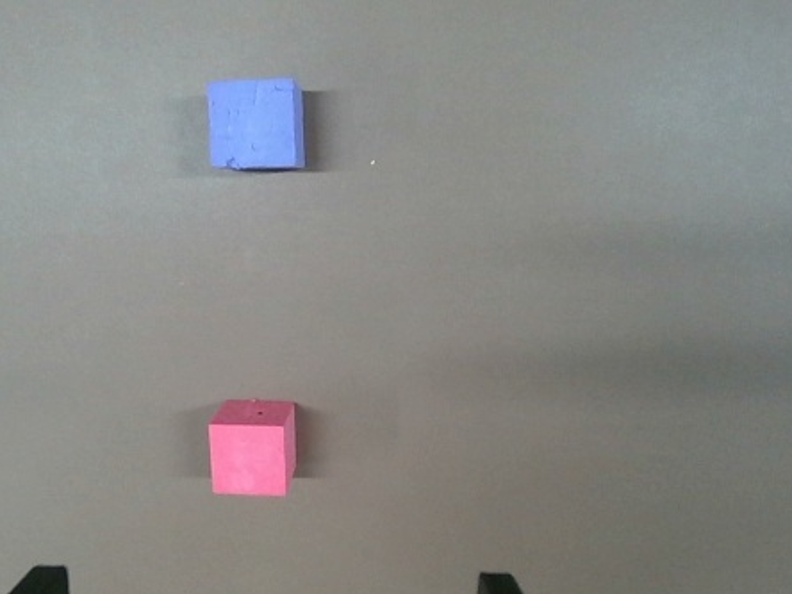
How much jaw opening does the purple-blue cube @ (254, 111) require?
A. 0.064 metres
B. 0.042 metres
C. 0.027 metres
A
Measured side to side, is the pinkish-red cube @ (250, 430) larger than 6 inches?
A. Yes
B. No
B
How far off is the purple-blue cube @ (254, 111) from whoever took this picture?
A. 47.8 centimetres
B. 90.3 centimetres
A
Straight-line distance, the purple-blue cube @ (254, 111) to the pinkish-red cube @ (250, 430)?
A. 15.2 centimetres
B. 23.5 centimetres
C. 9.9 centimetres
B
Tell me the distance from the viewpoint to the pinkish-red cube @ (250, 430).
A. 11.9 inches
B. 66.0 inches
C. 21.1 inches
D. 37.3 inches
C
